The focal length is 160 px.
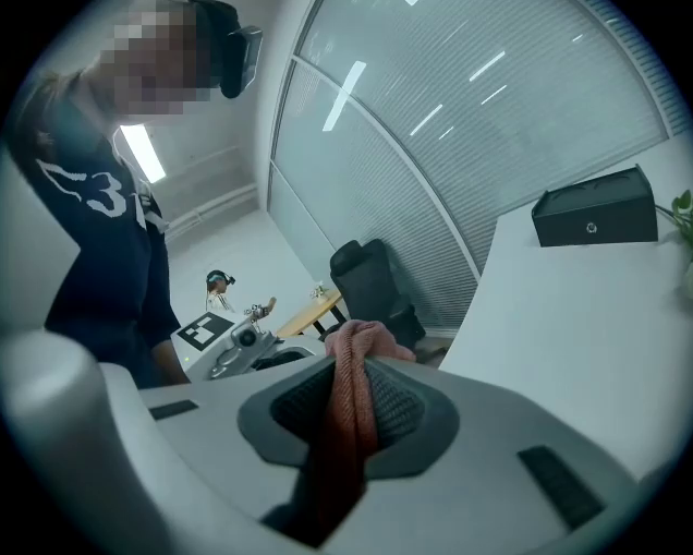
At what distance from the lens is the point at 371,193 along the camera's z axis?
974mm

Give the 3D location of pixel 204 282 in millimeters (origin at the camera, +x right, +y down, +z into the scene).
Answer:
(-2286, 96, 2184)

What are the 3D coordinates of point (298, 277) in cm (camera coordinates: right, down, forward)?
(-76.6, 0.1, 255.1)

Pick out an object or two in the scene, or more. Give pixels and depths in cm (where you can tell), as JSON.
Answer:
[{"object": "black box", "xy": [596, 210]}, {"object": "rust-brown cloth", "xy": [352, 412], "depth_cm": 8.1}]

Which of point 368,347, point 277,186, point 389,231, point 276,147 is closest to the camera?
point 368,347

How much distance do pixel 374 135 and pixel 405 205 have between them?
0.43 metres

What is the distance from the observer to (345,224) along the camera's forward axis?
4.328 ft

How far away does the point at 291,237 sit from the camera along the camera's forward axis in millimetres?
2335

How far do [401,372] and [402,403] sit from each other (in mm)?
16

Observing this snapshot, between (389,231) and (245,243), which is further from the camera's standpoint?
(245,243)

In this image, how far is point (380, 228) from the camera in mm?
1087

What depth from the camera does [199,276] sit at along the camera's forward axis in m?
2.17

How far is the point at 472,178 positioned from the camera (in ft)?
1.75

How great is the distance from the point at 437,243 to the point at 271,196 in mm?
2213

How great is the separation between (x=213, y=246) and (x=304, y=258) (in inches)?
64.21

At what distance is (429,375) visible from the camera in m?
0.07

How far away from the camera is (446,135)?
500 mm

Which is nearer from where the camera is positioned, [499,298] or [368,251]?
[499,298]
